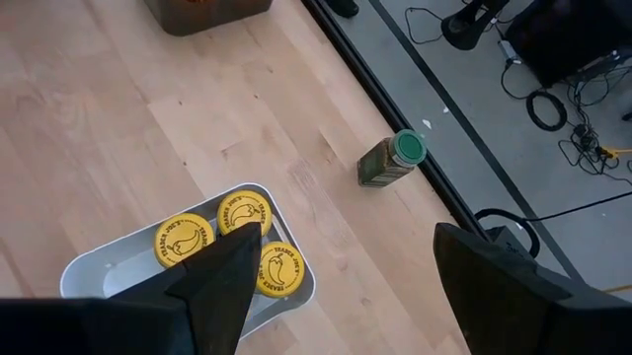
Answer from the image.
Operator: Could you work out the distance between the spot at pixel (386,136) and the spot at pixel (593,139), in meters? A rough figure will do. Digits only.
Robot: 2.19
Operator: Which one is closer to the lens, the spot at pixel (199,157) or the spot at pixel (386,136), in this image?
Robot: spot at pixel (199,157)
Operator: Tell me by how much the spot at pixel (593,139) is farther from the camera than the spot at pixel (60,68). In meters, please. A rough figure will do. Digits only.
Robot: 1.59
